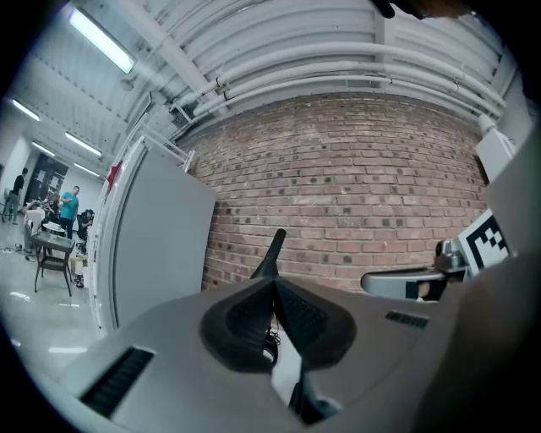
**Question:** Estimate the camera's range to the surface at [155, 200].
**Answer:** 0.442 meters

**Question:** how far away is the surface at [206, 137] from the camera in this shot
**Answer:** 1.260 meters

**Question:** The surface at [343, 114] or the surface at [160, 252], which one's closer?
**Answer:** the surface at [160, 252]

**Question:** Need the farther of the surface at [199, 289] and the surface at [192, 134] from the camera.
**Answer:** the surface at [192, 134]

